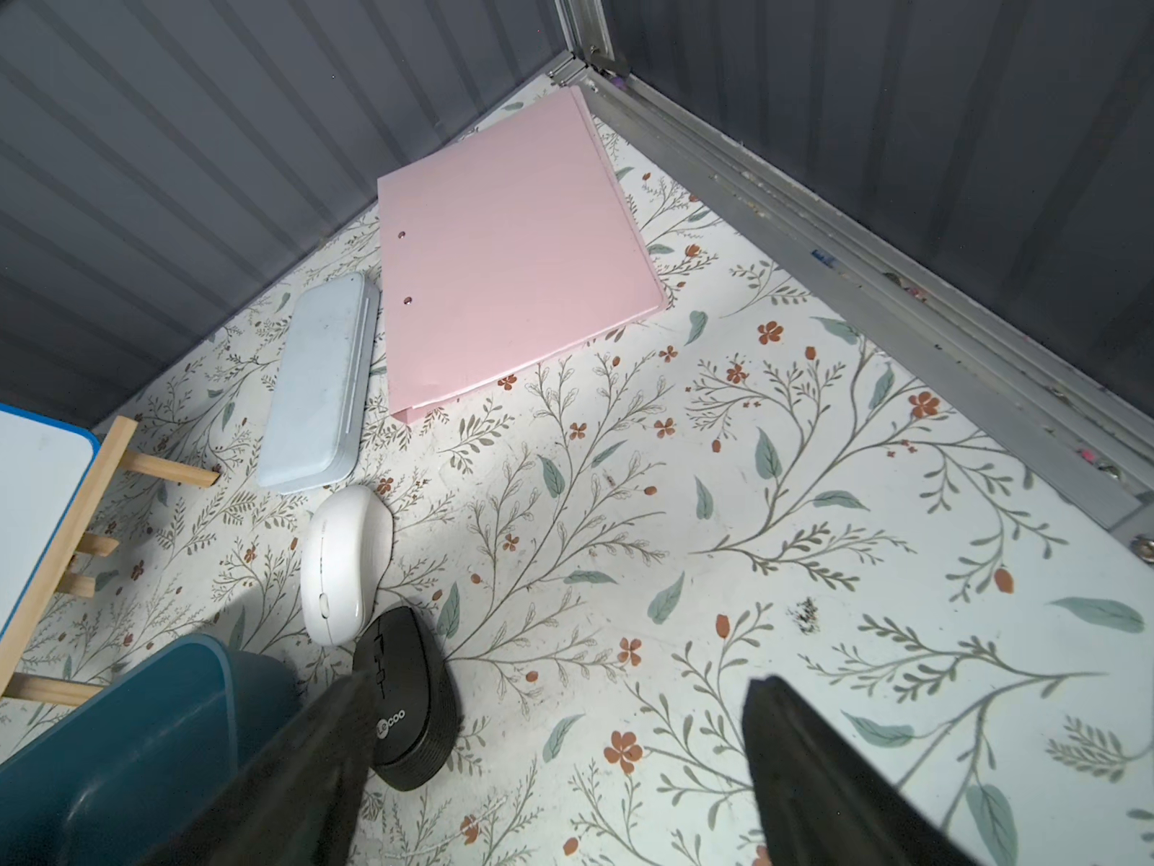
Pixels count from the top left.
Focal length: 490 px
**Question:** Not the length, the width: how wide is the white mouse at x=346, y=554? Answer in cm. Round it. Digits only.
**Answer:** 6

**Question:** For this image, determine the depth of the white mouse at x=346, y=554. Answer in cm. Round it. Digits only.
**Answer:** 35

